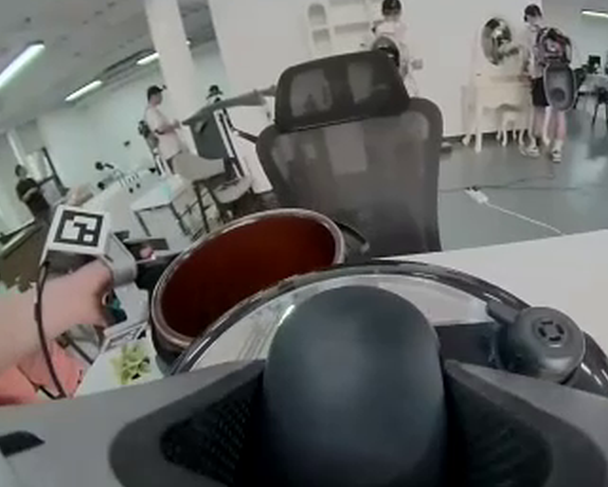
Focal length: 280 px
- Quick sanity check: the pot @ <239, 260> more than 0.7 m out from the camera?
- No.
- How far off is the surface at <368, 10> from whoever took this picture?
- 2.59 m.
